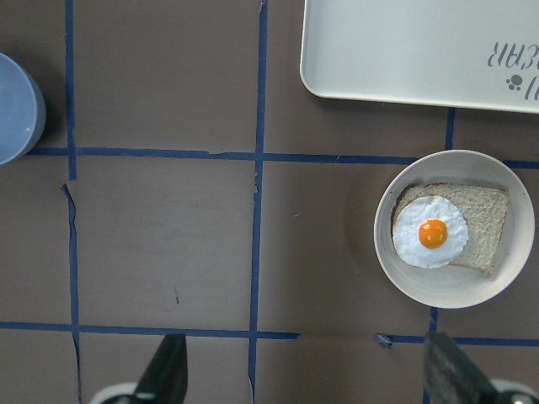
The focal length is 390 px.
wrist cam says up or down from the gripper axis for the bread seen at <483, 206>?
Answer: Up.
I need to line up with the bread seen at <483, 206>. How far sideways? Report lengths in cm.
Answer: 25.1 centimeters to the right.
